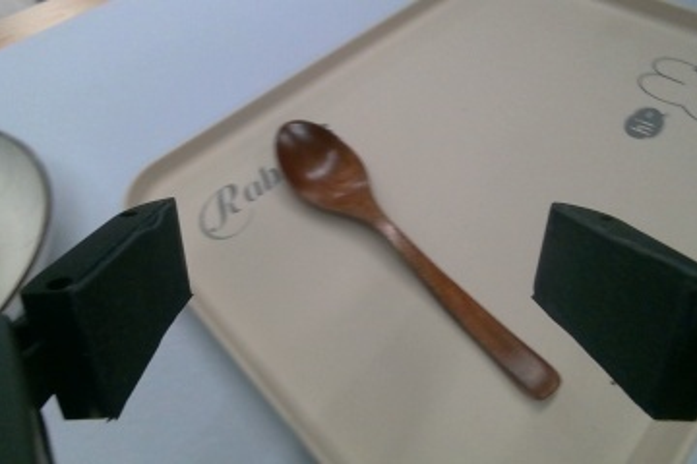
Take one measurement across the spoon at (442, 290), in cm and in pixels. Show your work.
Actual size ≈ 18.7 cm
Opposite edges: (281, 129), (548, 395)
Apparent size = √((548 - 281)² + (395 - 129)²) = 377 px
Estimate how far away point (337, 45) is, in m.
0.32
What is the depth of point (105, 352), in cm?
7.1
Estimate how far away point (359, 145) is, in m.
0.26
